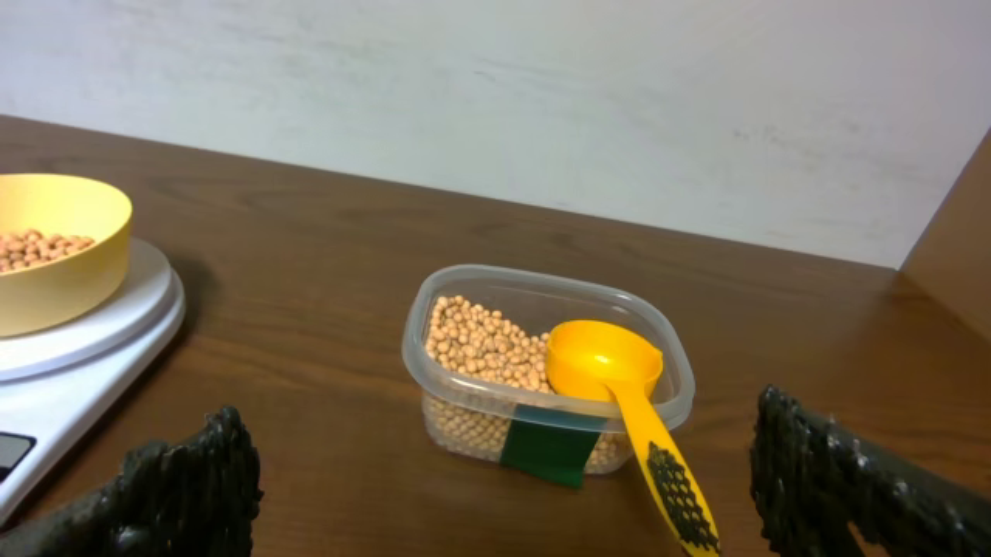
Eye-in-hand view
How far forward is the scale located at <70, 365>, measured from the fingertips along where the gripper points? 14.8 centimeters ahead.
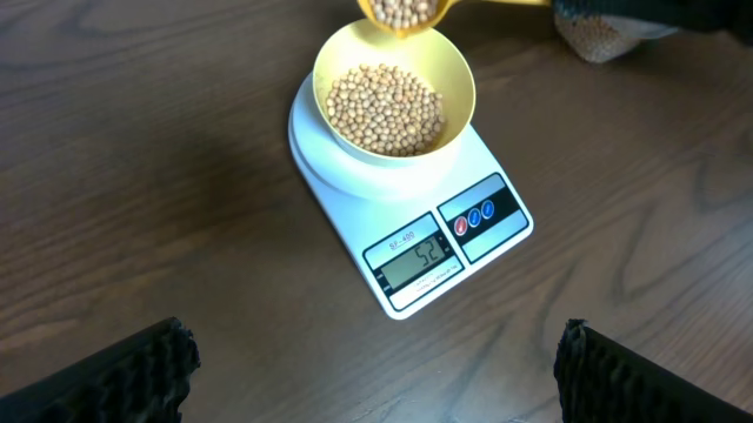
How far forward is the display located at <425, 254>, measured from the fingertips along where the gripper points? 19.1 centimeters ahead.
